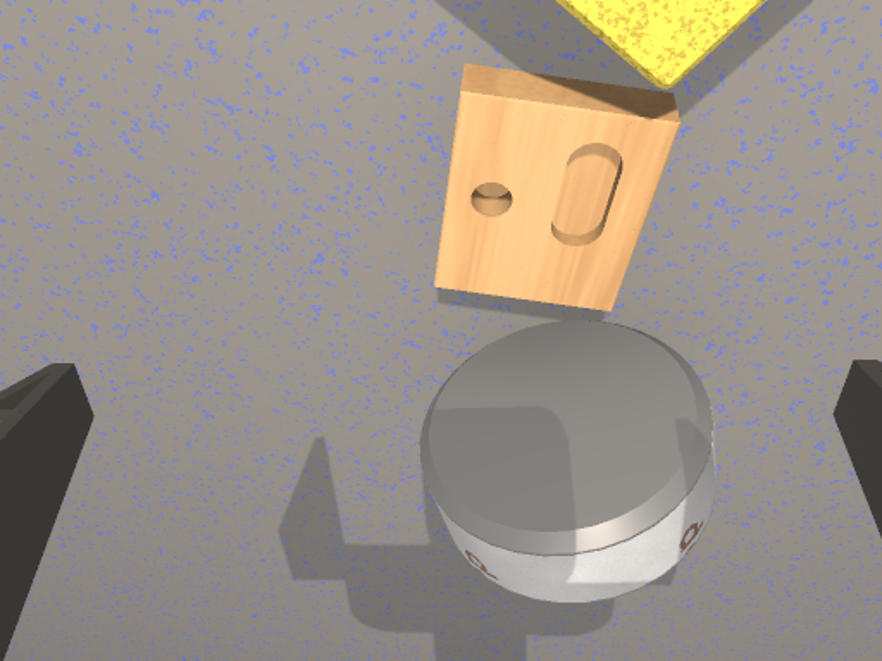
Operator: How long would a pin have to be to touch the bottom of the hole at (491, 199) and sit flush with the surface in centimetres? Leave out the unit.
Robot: 0.9
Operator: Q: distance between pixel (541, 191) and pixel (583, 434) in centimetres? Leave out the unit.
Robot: 6.8
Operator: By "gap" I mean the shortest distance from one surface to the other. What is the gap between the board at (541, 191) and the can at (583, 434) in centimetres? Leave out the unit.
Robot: 1.1
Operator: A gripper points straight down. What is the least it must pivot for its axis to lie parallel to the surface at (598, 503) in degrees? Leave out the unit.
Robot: 0
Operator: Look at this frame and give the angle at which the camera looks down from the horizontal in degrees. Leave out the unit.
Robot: 45
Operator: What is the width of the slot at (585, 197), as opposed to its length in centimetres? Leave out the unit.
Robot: 1.4
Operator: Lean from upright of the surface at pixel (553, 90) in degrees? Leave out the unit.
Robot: 0
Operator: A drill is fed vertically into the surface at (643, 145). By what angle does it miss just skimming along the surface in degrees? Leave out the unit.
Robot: 90
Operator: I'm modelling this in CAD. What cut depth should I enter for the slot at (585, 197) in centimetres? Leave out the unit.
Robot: 0.5
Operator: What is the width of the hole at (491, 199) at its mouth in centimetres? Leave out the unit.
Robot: 1.1
